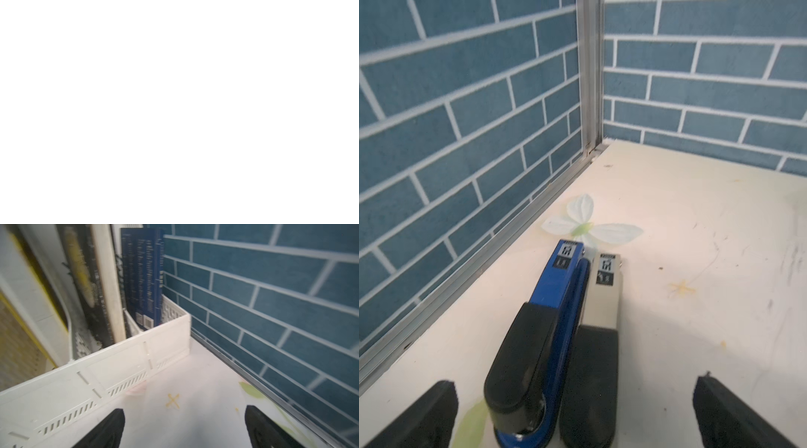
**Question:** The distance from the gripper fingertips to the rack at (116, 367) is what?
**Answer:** 0.121 meters

